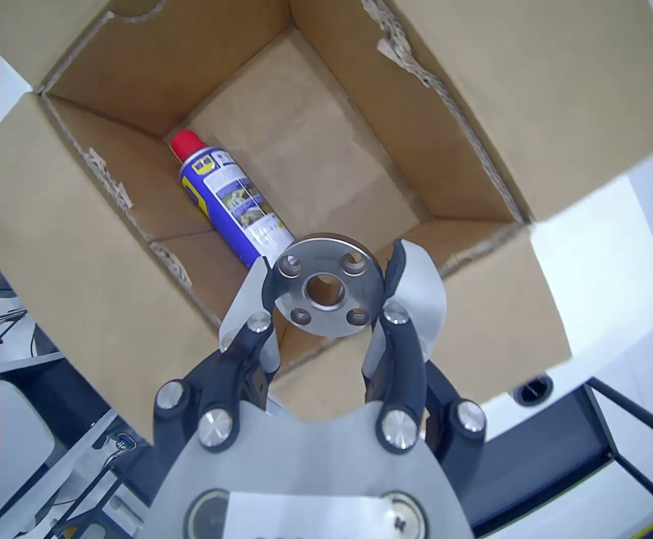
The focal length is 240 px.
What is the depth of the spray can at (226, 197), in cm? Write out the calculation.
Physical size ≈ 6.2 cm
Edges: (206, 214), (249, 179)
Size in pixels = √((249 − 206)² + (214 − 179)²) = 55 px
Depth = focal length × physical size / size in pixels = 240 × 6.2 / 55 = 27.1 cm
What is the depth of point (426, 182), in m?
0.248
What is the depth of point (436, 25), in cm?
12.9
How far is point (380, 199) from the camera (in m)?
0.306
